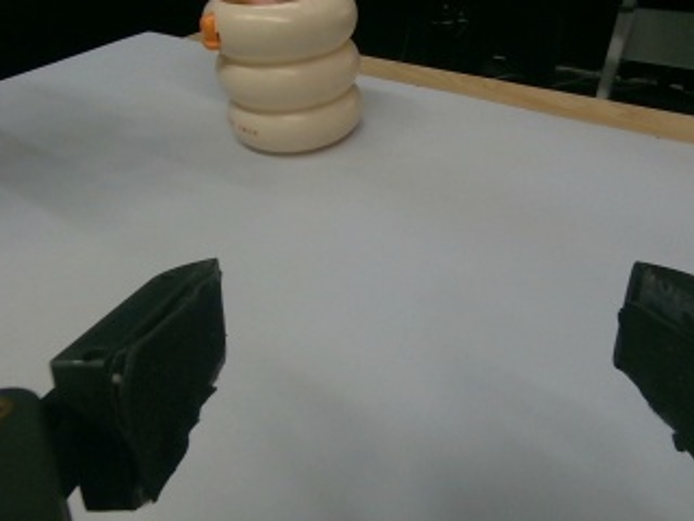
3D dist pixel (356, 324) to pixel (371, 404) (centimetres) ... 4.3
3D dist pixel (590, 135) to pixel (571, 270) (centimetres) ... 15.4
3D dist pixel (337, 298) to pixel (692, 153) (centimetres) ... 26.9
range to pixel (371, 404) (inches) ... 7.4
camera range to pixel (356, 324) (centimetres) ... 22.1
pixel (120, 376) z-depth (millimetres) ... 62
